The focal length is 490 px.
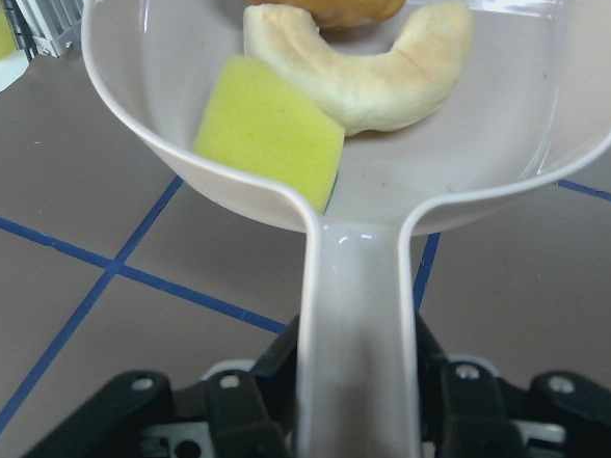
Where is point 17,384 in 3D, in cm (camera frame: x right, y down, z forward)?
(-20.5, 11.1, 34.9)

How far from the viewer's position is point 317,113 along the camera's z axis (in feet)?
0.631

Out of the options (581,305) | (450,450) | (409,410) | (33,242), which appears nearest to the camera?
(450,450)

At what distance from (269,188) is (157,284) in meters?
0.285

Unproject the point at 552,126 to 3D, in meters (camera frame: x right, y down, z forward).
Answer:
(0.104, -0.043, 0.202)

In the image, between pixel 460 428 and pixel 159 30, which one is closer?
pixel 460 428

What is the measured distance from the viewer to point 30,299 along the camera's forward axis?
38.9 cm

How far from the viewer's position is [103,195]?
0.453 metres

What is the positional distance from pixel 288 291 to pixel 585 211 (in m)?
0.290

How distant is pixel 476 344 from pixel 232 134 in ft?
0.907

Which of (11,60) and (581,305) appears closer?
(581,305)

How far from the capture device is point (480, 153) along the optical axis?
0.211 meters

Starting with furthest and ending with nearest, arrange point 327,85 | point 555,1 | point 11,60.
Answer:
point 11,60, point 555,1, point 327,85

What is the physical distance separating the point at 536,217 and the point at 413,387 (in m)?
0.379

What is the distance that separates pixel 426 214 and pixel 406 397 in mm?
52

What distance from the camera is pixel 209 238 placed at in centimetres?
42.4

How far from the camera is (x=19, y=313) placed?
0.382 metres

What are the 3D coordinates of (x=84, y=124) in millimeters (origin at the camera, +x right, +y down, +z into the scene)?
(-228, -109, 509)

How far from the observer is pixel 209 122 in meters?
0.179

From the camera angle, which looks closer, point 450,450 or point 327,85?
point 450,450

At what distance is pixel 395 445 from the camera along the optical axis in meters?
0.114

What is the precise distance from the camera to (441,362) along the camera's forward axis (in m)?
0.114

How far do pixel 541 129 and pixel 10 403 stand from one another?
372 mm
